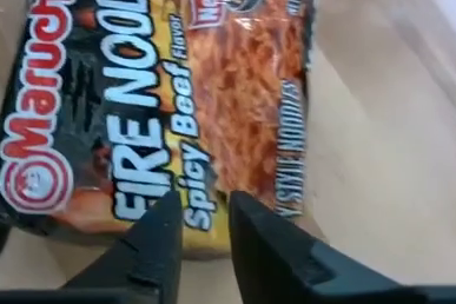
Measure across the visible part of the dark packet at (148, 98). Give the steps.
True size ≈ 10.2 cm
Edge pixels: (4, 98), (306, 98)
Size in the image = 306 − 4 = 302 px
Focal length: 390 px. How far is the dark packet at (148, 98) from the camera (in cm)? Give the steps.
Depth = focal length × true size ÷ size in the image = 390 × 10.2 ÷ 302 = 13.2 cm
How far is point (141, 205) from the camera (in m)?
0.117
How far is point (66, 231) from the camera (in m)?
0.117
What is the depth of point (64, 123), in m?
0.118
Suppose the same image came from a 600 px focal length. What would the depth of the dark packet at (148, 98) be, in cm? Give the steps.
Depth = focal length × true size ÷ size in the image = 600 × 10.2 ÷ 302 = 20.3 cm
